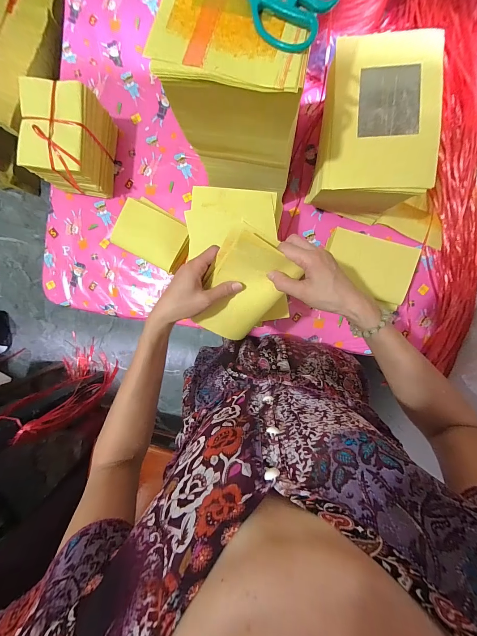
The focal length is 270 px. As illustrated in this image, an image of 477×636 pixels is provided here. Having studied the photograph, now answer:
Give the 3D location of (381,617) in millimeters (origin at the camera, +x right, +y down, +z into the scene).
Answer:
(71, 149, 134)

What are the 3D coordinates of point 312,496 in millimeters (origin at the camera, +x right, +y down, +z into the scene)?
(54, 131, 197)

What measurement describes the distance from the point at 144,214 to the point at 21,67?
69.2cm

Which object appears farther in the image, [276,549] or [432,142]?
[432,142]

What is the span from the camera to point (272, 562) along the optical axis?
0.154 m

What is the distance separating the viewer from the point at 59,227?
63.4 centimetres

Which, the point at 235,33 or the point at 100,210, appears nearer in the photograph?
the point at 235,33

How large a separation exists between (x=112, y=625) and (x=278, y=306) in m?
0.423

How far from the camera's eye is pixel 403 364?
344mm

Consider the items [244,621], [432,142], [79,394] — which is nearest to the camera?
[244,621]

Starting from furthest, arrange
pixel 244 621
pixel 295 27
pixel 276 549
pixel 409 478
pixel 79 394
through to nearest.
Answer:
1. pixel 79 394
2. pixel 295 27
3. pixel 409 478
4. pixel 276 549
5. pixel 244 621

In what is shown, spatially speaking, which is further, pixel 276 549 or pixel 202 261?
pixel 202 261

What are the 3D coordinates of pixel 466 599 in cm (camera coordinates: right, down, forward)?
(12.4, 15.3, 14.7)

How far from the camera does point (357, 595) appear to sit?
0.139m

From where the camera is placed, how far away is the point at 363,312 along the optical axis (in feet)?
1.087

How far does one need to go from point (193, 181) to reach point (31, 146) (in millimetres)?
304

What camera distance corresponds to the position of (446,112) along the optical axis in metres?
0.547

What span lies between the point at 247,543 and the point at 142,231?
0.592 meters

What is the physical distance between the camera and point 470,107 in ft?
1.759

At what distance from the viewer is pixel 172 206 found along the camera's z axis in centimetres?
63.7

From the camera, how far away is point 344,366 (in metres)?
0.504

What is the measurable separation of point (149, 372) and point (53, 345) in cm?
138.3

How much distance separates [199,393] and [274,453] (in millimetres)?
254
